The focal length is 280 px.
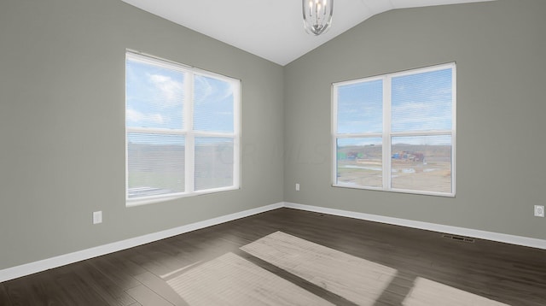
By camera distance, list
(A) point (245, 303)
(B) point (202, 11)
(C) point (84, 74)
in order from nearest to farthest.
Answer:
(A) point (245, 303) → (C) point (84, 74) → (B) point (202, 11)

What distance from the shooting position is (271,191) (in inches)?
203

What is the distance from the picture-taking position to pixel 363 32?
435cm

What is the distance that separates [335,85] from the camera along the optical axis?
4727mm

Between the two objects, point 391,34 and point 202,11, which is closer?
point 202,11

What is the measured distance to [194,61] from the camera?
380cm

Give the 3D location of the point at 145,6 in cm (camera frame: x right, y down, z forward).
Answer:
(-147, -169, 320)

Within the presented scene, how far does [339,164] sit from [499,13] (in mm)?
2822

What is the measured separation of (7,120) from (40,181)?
58 cm

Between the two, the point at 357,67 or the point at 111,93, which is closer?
the point at 111,93

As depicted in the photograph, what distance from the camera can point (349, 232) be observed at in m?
3.70

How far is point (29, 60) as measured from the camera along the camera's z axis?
2.46 metres

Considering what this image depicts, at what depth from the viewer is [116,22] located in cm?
301

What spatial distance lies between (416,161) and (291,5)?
277 cm

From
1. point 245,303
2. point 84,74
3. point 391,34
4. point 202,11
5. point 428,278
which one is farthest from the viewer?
point 391,34

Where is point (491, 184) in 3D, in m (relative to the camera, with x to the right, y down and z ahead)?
(2.67, 0.38, 3.38)

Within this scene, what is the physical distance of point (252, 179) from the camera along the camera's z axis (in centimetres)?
475

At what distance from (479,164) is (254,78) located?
3.48 meters

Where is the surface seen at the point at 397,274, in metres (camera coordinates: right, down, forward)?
(1.08, 1.06, 2.41)

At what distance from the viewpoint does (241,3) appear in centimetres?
344

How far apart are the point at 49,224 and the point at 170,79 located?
2.05 m

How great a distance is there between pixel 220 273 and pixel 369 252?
1575mm

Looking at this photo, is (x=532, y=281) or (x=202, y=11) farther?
(x=202, y=11)
